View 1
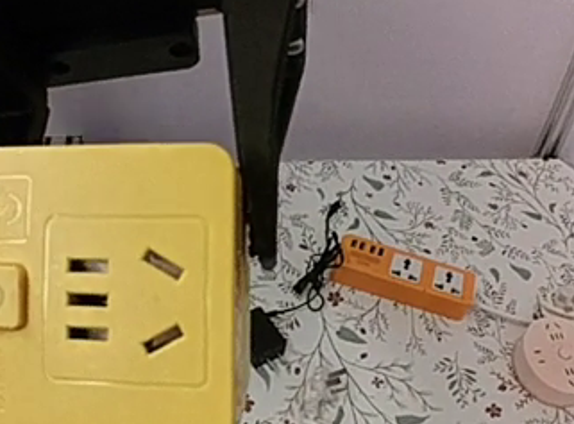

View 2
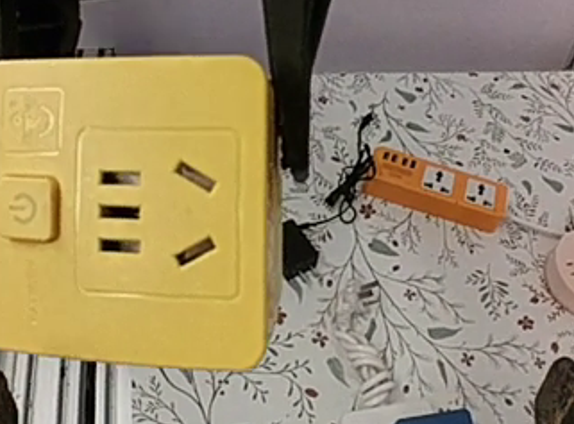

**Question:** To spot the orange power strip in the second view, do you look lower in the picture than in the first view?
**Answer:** no

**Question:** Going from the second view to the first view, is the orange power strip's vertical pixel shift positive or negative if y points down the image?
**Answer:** positive

